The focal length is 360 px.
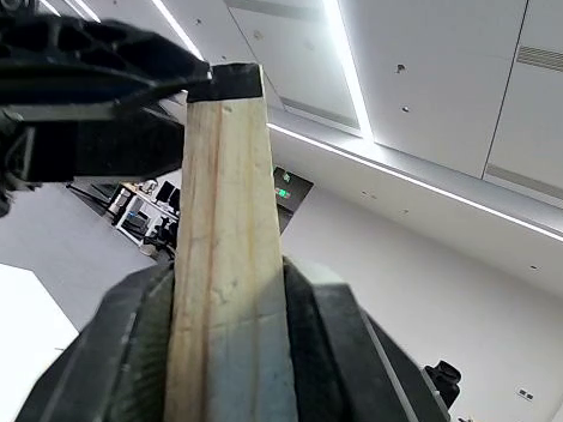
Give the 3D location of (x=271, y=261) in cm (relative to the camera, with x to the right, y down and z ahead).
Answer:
(-0.3, 1.3, 9.0)

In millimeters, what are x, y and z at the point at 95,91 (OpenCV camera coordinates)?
(-52, -33, 97)

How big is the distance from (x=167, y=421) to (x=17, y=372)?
530 mm

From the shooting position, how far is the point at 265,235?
9.5cm

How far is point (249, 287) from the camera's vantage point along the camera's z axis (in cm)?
8.6

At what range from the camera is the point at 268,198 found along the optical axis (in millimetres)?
102

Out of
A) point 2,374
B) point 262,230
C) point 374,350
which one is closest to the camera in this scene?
point 374,350

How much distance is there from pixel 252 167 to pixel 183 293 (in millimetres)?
41

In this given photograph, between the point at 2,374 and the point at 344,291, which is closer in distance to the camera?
the point at 344,291

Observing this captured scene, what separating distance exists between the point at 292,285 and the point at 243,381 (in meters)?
0.023

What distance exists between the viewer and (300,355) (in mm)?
75

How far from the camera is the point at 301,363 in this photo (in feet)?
0.244

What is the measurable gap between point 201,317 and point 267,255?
0.022 metres

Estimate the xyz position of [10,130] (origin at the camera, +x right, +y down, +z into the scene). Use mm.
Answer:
(-111, -33, 139)

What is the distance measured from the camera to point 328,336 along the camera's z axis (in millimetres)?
64

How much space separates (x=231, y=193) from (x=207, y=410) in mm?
54

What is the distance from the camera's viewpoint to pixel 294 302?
0.082 m

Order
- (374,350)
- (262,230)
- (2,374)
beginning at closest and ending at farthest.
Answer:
(374,350) < (262,230) < (2,374)

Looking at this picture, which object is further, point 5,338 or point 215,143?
point 5,338

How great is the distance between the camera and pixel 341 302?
7.2 centimetres

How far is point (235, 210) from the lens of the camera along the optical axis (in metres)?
0.098

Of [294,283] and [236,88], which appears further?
[236,88]
